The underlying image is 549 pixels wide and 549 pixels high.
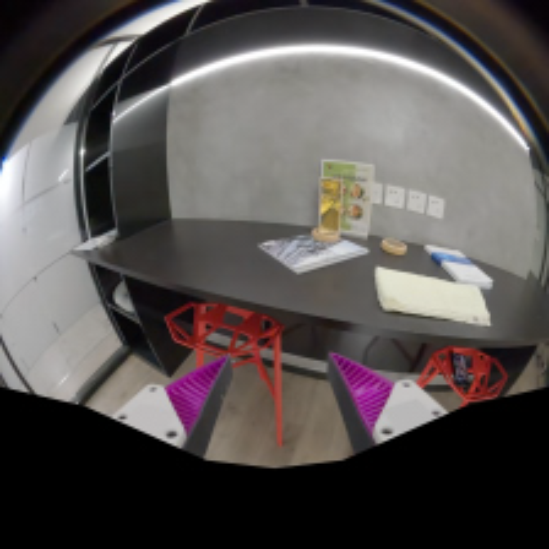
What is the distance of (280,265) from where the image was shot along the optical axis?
0.599m

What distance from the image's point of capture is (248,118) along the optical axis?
2.651 feet

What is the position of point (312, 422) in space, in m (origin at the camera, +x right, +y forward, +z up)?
(0.224, 1.034, -0.886)

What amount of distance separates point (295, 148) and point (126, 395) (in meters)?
1.812

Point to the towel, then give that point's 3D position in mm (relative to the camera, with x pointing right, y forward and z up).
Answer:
[427,295], at (370, 420, -52)

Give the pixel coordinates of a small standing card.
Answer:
(344,197)

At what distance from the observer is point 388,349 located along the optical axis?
119.4 cm

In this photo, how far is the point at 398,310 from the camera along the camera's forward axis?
0.393 meters

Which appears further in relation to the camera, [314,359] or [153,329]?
[314,359]

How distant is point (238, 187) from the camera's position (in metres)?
0.978

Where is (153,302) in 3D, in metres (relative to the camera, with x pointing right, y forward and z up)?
(-0.719, 1.115, -0.170)

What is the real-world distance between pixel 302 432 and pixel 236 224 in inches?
47.36

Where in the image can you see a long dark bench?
(234, 253)

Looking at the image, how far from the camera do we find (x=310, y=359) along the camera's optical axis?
4.262 feet

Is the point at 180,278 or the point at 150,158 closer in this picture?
the point at 180,278

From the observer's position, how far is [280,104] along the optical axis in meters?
0.733

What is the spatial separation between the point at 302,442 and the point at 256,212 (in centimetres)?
127.6

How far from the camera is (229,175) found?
0.965m

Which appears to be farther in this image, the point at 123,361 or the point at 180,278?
the point at 123,361

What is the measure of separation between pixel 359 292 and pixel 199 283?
0.388 metres
